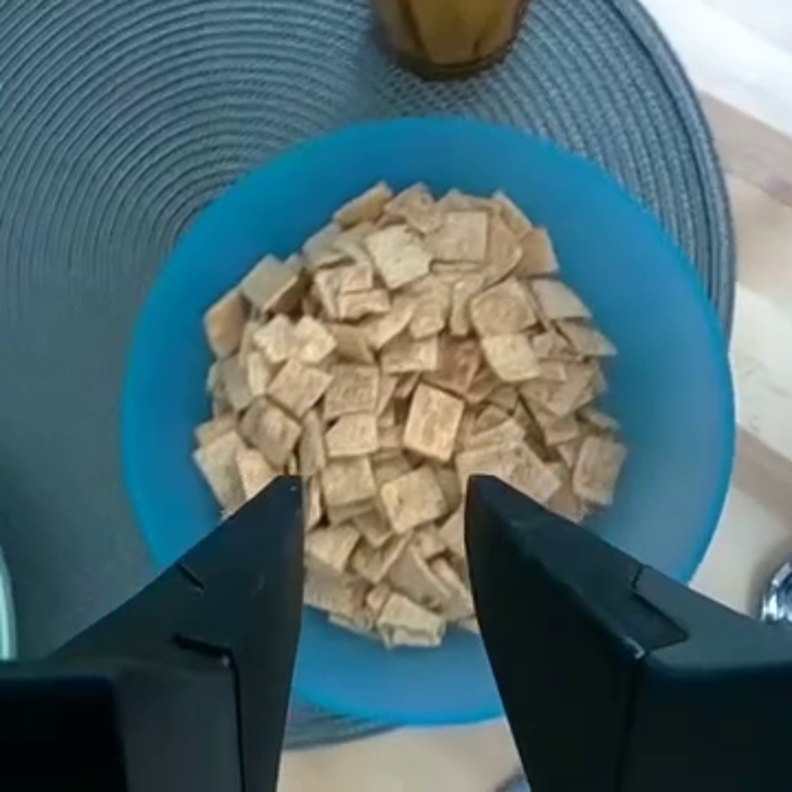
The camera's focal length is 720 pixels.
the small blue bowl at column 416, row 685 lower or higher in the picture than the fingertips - Lower.
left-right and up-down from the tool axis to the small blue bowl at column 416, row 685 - 1.3 cm right / 10.3 cm down.
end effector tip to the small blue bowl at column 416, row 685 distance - 12.9 cm.
